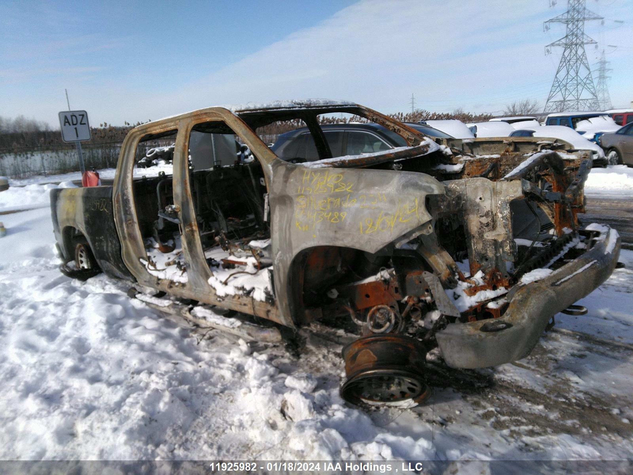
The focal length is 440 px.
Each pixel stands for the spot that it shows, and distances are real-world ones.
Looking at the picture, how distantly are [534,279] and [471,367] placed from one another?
74cm

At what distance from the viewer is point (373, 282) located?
3047 mm

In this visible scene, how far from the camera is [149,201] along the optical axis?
15.8 ft

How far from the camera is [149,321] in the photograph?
4.17m

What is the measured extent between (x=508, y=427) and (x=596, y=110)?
148ft

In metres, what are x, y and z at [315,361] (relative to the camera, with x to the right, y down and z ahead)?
(-0.01, 0.98, 3.47)

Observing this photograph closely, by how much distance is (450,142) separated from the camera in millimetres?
5207

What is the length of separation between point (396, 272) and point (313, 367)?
3.42 ft

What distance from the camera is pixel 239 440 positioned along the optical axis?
2586 mm

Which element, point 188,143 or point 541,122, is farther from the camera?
point 541,122

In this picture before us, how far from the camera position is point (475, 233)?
101 inches

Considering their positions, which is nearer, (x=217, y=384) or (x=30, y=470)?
(x=30, y=470)

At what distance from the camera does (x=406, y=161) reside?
154 inches

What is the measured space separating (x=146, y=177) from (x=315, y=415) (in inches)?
133

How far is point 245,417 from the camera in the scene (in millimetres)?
2771

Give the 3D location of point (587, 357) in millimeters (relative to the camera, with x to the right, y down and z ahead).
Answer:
(2051, 908, 3328)

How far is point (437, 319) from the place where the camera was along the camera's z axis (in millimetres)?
3023

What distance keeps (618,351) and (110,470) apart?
358cm

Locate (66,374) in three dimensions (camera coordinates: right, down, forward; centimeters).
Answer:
(-183, 100, 322)

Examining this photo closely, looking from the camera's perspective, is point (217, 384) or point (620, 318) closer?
point (217, 384)

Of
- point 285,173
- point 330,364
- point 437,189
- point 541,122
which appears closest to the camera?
point 437,189

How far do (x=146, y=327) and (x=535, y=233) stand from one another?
11.5ft

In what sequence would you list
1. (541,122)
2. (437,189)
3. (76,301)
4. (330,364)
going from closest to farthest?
(437,189) < (330,364) < (76,301) < (541,122)
